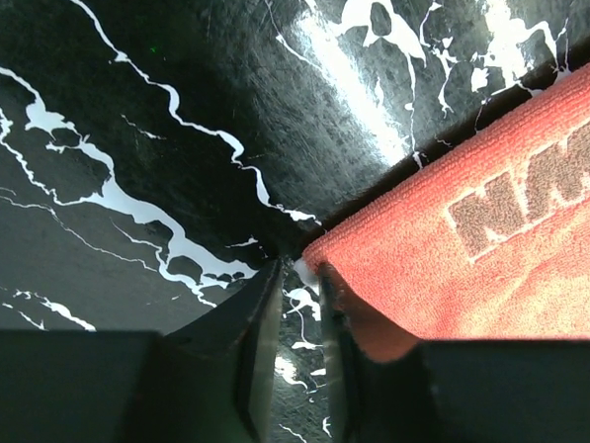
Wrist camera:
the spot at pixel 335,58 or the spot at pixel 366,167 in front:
spot at pixel 335,58
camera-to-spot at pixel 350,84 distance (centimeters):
12.2
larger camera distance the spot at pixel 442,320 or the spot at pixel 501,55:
spot at pixel 442,320
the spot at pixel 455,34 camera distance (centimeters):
12.0
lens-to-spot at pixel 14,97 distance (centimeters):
10.7
